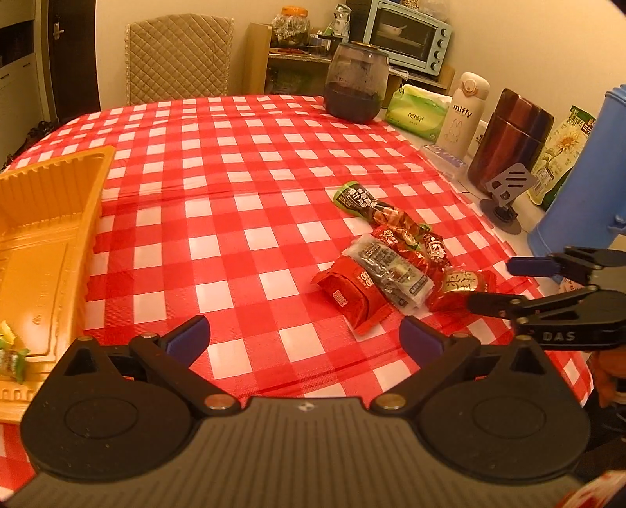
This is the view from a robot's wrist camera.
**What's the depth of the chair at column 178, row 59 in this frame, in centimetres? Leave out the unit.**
88.6

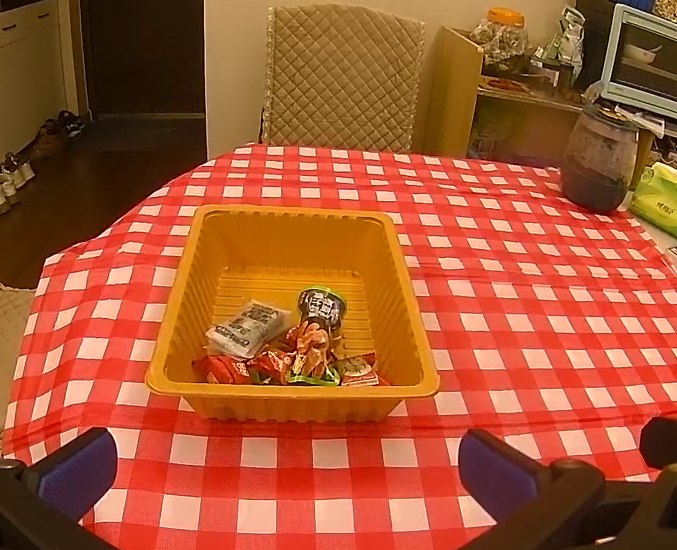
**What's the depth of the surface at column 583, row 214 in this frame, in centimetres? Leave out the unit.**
81.2

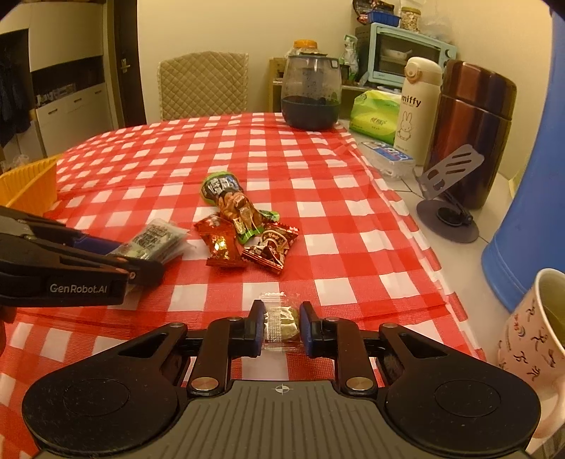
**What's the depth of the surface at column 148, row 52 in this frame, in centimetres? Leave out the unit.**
103.8

